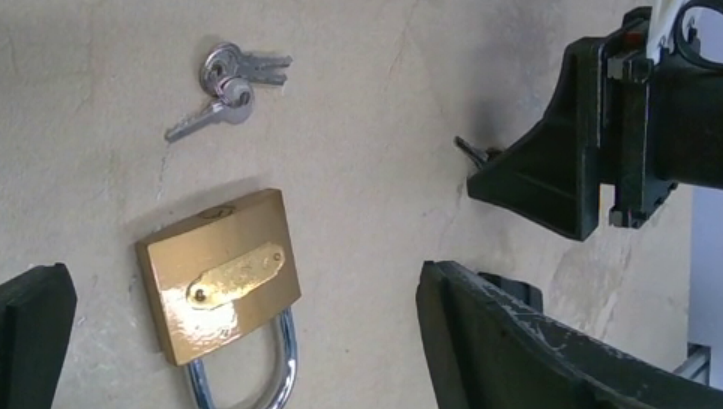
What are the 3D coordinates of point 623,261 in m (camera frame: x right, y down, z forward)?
(0.225, 0.048, 0.596)

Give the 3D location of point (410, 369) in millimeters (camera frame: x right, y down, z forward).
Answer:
(26, 92, 374)

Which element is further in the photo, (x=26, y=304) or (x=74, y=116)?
(x=74, y=116)

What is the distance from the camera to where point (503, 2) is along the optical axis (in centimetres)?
41.5

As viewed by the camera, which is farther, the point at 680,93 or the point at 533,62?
the point at 533,62

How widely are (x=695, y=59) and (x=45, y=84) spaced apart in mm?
289

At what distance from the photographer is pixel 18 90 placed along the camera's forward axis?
0.20m

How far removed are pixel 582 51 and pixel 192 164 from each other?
183 millimetres

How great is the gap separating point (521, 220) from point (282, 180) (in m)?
0.22

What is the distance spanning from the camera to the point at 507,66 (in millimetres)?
425

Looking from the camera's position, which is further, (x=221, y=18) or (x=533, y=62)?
(x=533, y=62)

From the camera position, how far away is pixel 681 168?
0.32 meters

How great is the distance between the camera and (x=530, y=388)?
0.309 feet

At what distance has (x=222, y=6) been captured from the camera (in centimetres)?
25.5

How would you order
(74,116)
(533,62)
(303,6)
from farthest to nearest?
(533,62) → (303,6) → (74,116)

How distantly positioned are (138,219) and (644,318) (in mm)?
548

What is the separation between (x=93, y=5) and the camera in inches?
8.41

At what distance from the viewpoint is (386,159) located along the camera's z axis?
13.48 inches

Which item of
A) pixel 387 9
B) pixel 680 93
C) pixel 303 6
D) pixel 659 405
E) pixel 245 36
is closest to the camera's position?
pixel 659 405

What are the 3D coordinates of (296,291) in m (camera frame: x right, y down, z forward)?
(-0.029, 0.037, 0.282)

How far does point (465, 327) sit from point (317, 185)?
7.45 inches

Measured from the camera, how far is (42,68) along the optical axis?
0.20 metres

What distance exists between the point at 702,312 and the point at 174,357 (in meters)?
0.71
